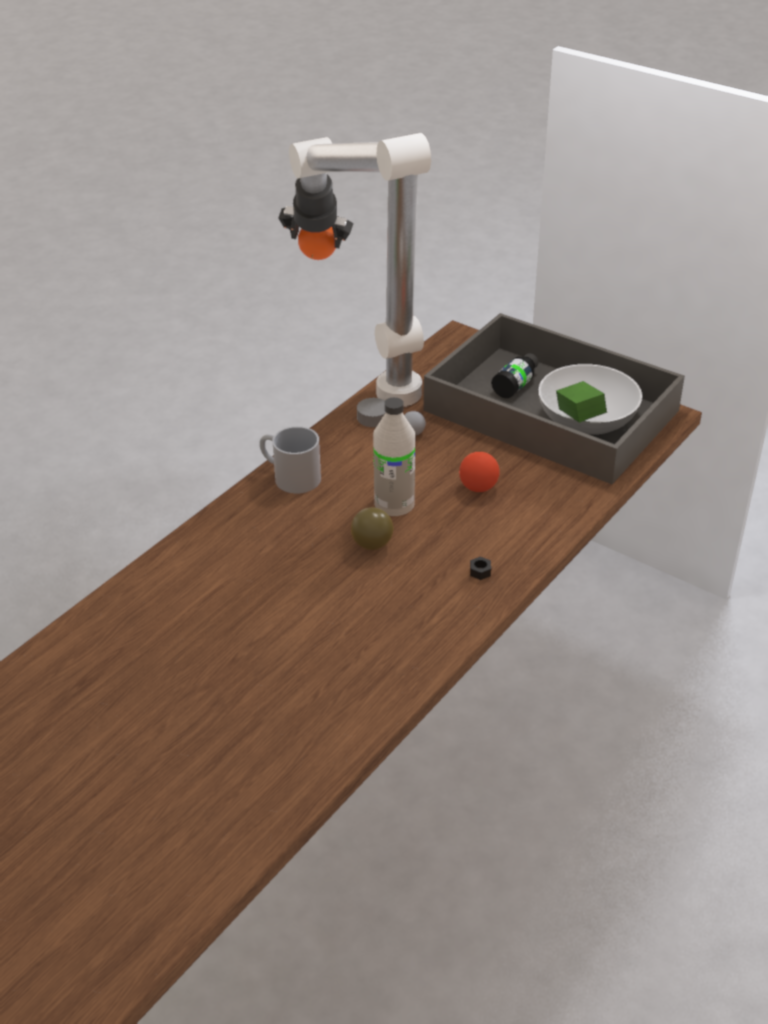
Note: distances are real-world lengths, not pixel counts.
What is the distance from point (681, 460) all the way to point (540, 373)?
589 mm

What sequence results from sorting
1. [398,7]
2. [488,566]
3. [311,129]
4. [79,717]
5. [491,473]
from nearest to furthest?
[79,717]
[488,566]
[491,473]
[311,129]
[398,7]

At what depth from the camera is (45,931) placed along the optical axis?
5.019ft

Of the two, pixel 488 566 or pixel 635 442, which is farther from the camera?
pixel 635 442

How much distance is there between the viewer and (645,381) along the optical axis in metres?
2.33

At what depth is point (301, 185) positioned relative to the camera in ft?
7.99

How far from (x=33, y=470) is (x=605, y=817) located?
1756 mm

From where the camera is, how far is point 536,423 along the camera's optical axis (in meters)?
2.20

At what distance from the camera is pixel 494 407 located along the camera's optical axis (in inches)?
87.95

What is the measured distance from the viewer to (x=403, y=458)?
6.700 feet

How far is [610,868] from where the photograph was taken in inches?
96.05

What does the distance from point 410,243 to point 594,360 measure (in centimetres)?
44.3

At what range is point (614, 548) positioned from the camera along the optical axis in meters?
3.13

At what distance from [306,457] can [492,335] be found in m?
0.53

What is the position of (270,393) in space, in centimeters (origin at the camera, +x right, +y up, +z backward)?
(-32.1, 33.5, -366.5)

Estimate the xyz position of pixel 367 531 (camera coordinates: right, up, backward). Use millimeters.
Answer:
(-26, -30, -2005)

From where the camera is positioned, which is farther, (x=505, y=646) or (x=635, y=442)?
(x=505, y=646)

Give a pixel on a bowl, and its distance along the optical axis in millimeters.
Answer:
(603, 379), 2343 millimeters

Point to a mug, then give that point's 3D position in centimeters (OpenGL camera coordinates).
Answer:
(294,458), at (-14.6, 8.7, -211.4)
